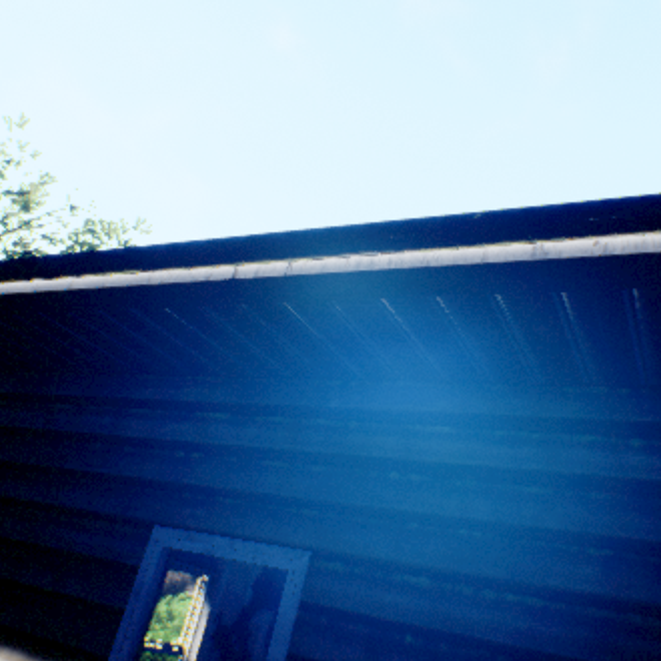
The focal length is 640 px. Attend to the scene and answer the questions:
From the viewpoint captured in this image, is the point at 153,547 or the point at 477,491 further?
the point at 153,547

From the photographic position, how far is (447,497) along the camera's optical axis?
297cm

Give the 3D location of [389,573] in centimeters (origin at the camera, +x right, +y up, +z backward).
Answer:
(28, -111, -294)

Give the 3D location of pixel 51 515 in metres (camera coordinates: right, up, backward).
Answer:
(-1.72, -1.15, -4.13)

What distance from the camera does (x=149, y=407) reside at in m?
4.19

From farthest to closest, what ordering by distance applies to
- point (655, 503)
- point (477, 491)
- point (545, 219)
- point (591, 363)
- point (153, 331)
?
point (153, 331) > point (477, 491) > point (591, 363) > point (655, 503) > point (545, 219)

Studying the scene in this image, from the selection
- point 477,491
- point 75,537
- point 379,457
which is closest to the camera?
point 477,491

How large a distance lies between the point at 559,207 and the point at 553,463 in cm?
140

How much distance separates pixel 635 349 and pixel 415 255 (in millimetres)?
1074

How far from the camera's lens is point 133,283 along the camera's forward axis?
2.80m

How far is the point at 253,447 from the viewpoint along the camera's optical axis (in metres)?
3.65

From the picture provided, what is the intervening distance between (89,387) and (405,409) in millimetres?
2405

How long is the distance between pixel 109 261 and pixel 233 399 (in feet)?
4.32

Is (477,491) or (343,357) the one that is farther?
(343,357)

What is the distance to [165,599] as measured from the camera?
97.0 feet

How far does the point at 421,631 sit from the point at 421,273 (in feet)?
5.27

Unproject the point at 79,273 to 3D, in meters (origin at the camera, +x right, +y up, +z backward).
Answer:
(-1.13, 0.26, -2.99)

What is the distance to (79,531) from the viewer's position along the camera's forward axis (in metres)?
3.96

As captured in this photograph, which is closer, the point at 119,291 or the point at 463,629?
the point at 463,629

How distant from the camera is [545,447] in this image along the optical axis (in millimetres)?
2864

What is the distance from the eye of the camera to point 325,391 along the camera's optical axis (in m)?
3.60

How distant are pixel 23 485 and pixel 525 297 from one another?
3.60 metres

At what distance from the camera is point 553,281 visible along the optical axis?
6.54 feet
